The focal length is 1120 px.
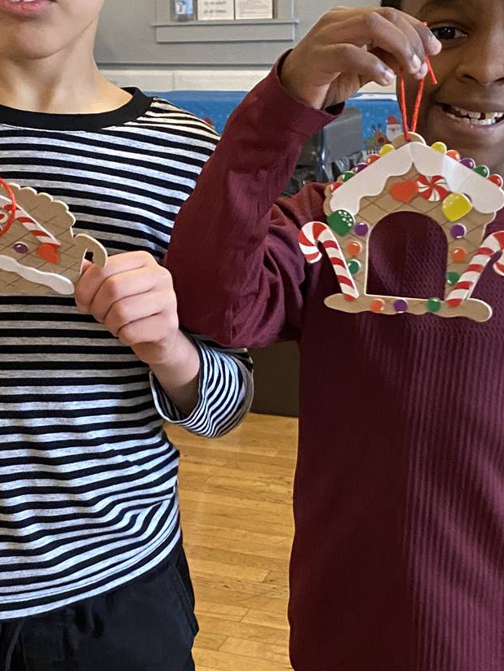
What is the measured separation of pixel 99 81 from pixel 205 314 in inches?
9.2

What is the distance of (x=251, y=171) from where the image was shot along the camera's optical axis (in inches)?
29.7

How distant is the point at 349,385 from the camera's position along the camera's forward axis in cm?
86

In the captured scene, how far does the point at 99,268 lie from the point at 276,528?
175cm

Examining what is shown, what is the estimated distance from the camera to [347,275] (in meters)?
0.81

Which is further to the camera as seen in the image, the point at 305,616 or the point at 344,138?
the point at 344,138

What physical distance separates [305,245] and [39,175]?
21 cm

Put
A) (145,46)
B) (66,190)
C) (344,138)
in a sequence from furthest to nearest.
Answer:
(145,46), (344,138), (66,190)

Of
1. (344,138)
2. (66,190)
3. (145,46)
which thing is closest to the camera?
(66,190)

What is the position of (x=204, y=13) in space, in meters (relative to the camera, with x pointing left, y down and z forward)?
(0.24, -1.60, 5.58)

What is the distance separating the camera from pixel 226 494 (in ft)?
8.63

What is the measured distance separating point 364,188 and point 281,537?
1707 mm

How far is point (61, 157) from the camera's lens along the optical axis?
85 cm

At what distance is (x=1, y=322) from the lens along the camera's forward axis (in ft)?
2.79

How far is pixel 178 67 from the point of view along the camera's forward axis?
5721mm

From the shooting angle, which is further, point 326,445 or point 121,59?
point 121,59

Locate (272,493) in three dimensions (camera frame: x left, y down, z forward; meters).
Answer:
(-0.05, 0.37, 2.64)

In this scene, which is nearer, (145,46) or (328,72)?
(328,72)

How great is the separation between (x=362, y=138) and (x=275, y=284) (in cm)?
261

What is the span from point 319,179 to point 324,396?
2.12 metres

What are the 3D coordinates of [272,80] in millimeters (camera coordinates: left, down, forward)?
(-14, -169, 744)

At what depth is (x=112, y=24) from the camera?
5771 mm

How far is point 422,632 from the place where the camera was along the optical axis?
857mm
